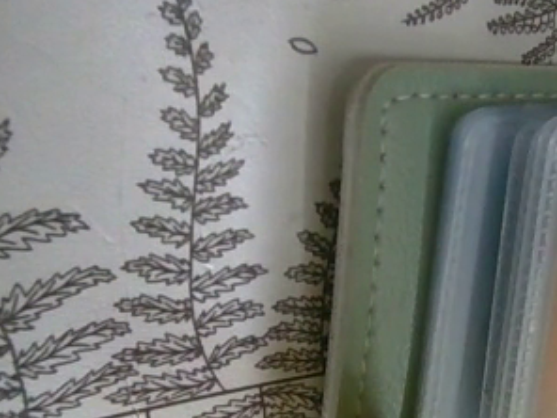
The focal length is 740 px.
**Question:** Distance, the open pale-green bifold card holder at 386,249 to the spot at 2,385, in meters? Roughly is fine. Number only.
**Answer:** 0.04

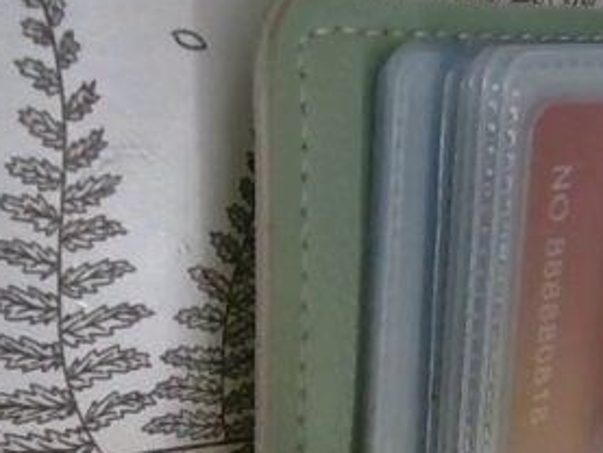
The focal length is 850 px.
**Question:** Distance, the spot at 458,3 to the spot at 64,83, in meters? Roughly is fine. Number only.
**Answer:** 0.04

